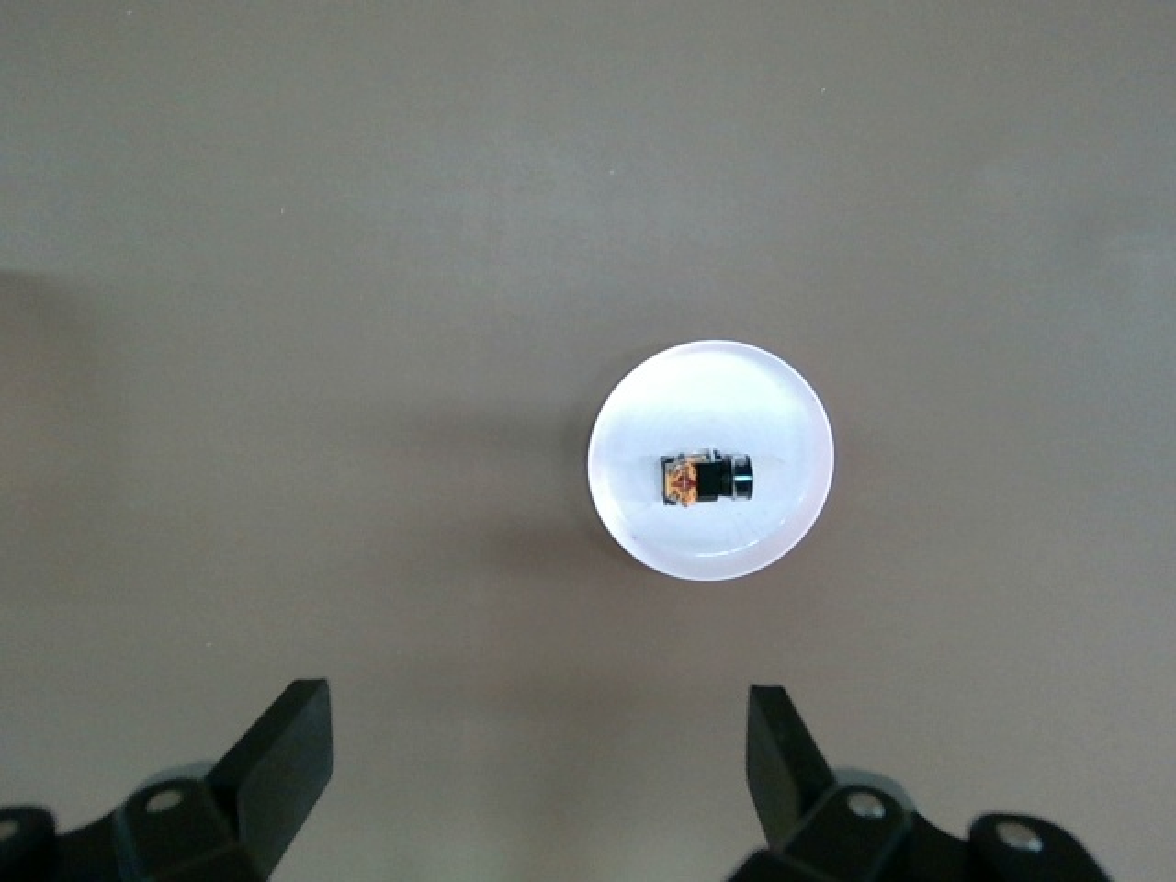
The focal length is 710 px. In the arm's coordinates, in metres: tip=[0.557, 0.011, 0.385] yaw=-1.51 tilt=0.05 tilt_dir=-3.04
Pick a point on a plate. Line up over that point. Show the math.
Plate: pixel (724, 395)
Spot straight below the gripper: (572, 439)
Offset right in the image ≈ 0.116 m
Offset up in the image ≈ 0.032 m
Image right, in the arm's axes = (cos(yaw), sin(yaw)) = (cos(-1.51), sin(-1.51)) = (0.061, -0.998)
Image up, in the arm's axes = (-sin(yaw), cos(yaw)) = (0.998, 0.061)
Move = offset right × image right + offset up × image up = 0.116 × (0.061, -0.998) + 0.032 × (0.998, 0.061) = (0.039, -0.114) m
Target = tip + move = (0.557, 0.011) + (0.039, -0.114) = (0.596, -0.103) m
Length of the move = √(0.039² + (-0.114)²) = 0.120 m
Lined up already (within 0.02 m)? 0.120 ≥ 0.02, so no
